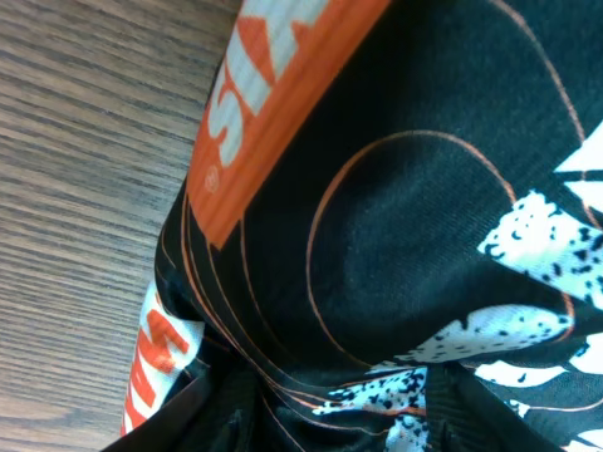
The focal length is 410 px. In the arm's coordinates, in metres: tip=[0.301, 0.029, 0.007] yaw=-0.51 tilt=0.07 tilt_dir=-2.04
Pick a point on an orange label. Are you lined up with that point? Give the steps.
Orange label: pixel (297, 37)
Where the gripper would land: (340, 371)
Gap right in the image: about -0.006 m
Gap up in the image: about 0.071 m
Image right, in the arm's axes = (cos(yaw), sin(yaw)) = (cos(-0.51), sin(-0.51)) = (0.873, -0.488)
Image up, in the arm's axes = (-sin(yaw), cos(yaw)) = (0.488, 0.873)
Move = gap right * image right + gap up * image up = -0.006 * (0.873, -0.488) + 0.071 * (0.488, 0.873) = (0.029, 0.065) m
Target = tip + move = (0.301, 0.029) + (0.029, 0.065) = (0.330, 0.094) m
Distance to move = sqrt(0.029^2 + 0.065^2) = 0.071 m
Lined up (within 0.02 m)? 0.071 >= 0.02, so no
